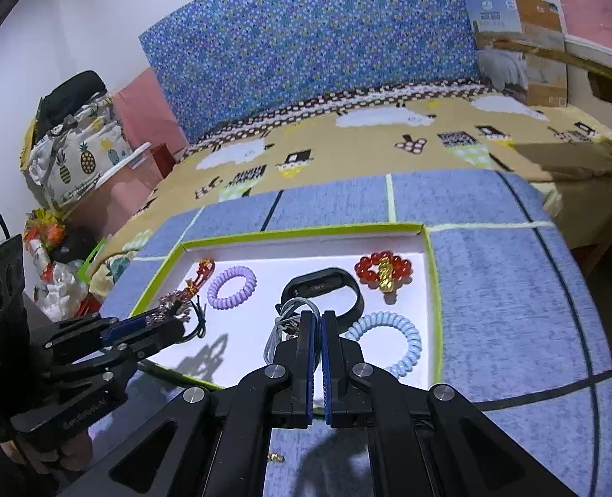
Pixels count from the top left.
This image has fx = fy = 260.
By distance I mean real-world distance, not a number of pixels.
**Question:** From pixel (217,287), how far is pixel (389,296)?
**Answer:** 17.2 cm

**Question:** Between pixel (217,287) and pixel (347,350), which is further from where the shot was taken?
**Answer:** Pixel (217,287)

**Question:** Figure out whether pixel (381,89) or pixel (389,296) is nearer the camera.
**Answer:** Pixel (389,296)

**Question:** How much more distant than pixel (444,181) is pixel (186,164)?
**Answer:** 74.4 cm

**Question:** i need the depth for pixel (196,322)
**Answer:** 23.6 cm

